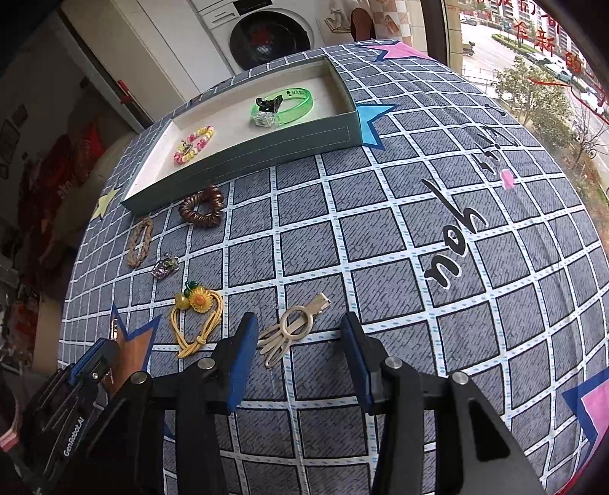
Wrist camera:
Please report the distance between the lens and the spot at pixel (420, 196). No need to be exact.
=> 14 centimeters
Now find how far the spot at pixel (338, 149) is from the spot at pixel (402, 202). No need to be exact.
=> 8 centimeters
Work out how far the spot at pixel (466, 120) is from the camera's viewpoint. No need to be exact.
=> 16 centimeters
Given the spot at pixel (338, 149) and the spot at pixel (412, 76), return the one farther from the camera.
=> the spot at pixel (412, 76)
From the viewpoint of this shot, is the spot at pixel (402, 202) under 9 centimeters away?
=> no
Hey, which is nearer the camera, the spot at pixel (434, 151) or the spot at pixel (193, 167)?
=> the spot at pixel (434, 151)
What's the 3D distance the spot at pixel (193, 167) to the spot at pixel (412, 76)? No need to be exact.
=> 31 centimeters
